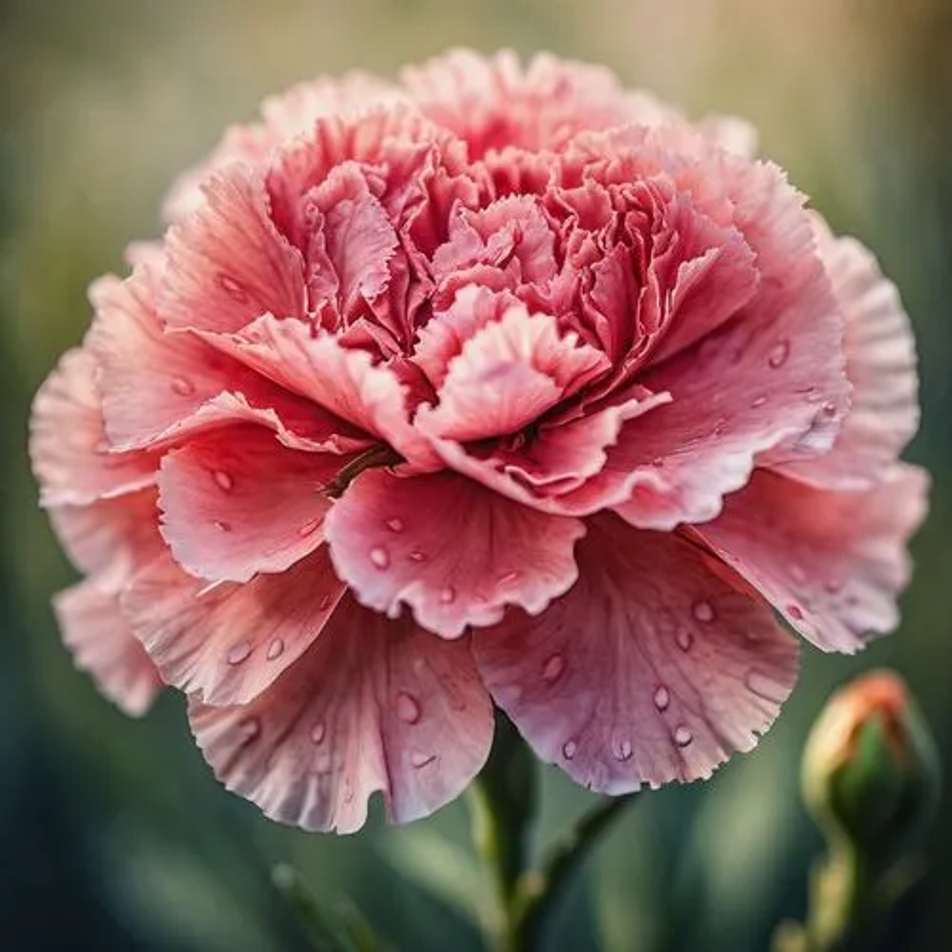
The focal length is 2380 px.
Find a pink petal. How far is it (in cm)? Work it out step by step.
Pixel: (638, 667)
Endpoints: (482, 674), (794, 655)
Size in the image = sqrt((794 - 482)**2 + (674 - 655)**2) = 313 px
Physical size ~ 2.5 cm
Distance from the camera = focal length * physical size / size in the image = 2380 * 2.5 / 313 = 19.0 cm
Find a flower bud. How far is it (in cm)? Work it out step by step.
Pixel: (871, 766)
Endpoints: (869, 674), (874, 859)
Size in the image = sqrt((874 - 869)**2 + (859 - 674)**2) = 185 px
Physical size ~ 1.8 cm
Distance from the camera = focal length * physical size / size in the image = 2380 * 1.8 / 185 = 23.2 cm
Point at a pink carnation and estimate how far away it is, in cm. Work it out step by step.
Pixel: (482, 440)
Endpoints: (48, 509), (909, 372)
Size in the image = sqrt((909 - 48)**2 + (509 - 372)**2) = 872 px
Physical size ~ 7.1 cm
Distance from the camera = focal length * physical size / size in the image = 2380 * 7.1 / 872 = 19.4 cm
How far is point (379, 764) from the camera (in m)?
0.19
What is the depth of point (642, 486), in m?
0.18
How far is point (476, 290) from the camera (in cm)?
18.4
